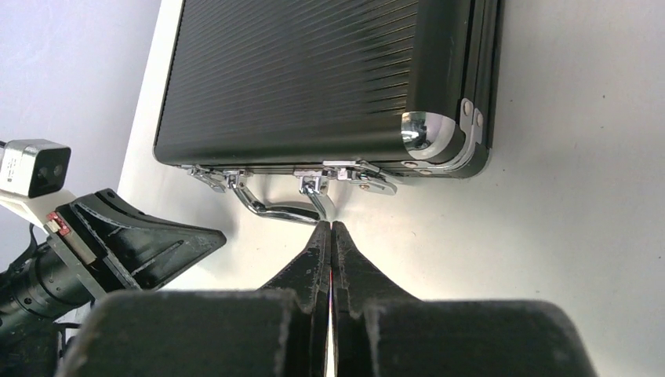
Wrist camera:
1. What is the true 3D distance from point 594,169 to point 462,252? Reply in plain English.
A straight line from point 594,169 to point 462,252 would be 2.7 inches long.
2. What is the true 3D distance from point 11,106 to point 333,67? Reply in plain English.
A straight line from point 11,106 to point 333,67 would be 25.4 inches long.
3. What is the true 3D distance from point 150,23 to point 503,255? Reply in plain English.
A straight line from point 150,23 to point 503,255 would be 29.5 inches long.
